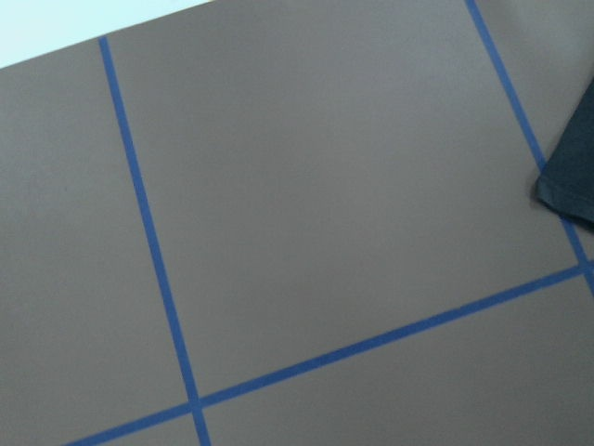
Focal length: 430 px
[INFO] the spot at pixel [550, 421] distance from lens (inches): 15.7
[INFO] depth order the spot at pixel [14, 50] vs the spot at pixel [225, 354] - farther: spot at pixel [14, 50]
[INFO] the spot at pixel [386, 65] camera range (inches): 19.5
